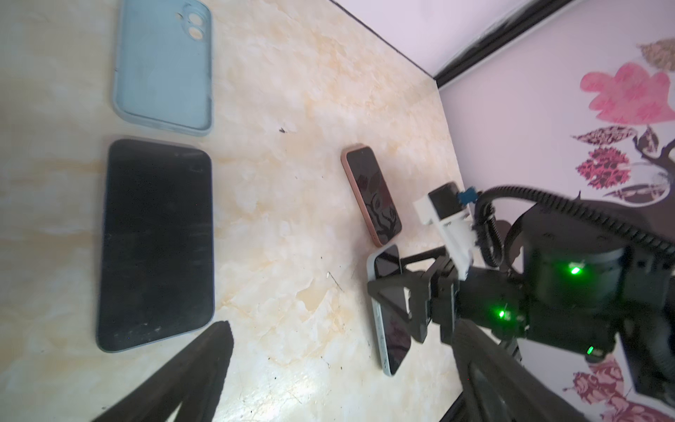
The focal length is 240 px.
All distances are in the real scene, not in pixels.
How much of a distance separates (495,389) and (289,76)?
1.191ft

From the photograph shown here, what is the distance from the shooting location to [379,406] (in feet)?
0.970

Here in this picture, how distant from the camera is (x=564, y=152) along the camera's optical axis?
57.9cm

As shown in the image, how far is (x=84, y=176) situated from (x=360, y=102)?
0.379 m

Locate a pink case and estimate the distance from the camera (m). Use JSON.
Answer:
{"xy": [371, 193], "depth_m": 0.374}

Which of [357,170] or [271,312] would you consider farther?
[357,170]

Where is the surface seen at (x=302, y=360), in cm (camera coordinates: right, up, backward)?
(-4.1, -15.6, -24.6)

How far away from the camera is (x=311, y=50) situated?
0.381 meters

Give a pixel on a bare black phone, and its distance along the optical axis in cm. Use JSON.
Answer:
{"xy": [156, 244], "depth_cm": 18.6}

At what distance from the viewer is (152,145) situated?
0.199 m

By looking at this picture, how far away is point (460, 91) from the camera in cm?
76.5

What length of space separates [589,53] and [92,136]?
902 millimetres

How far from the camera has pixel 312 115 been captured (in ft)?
1.135

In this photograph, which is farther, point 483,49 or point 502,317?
point 483,49

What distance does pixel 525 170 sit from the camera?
634 millimetres

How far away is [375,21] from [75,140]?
0.603 metres

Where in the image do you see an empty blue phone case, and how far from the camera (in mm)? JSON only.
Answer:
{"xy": [161, 66], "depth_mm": 226}

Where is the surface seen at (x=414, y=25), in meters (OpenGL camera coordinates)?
(0.188, 0.419, -0.606)

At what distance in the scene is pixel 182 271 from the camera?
0.193 metres

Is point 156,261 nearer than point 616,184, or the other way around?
point 156,261
